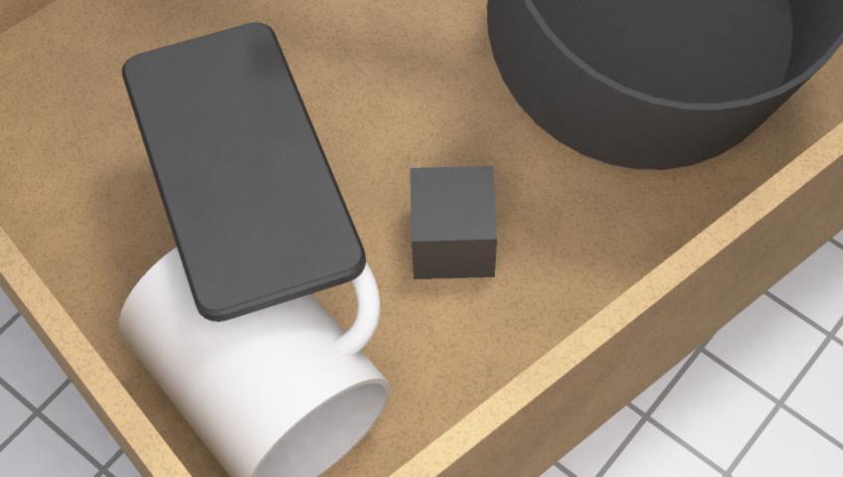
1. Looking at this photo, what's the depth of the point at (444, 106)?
75.5 cm
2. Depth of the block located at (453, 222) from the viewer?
67.4 cm
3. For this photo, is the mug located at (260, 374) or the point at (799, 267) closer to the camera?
the mug located at (260, 374)
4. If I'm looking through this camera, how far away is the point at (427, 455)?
53.9 cm
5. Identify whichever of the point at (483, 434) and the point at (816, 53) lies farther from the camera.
the point at (816, 53)
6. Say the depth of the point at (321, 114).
75.4 cm
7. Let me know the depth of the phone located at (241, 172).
62.4 cm
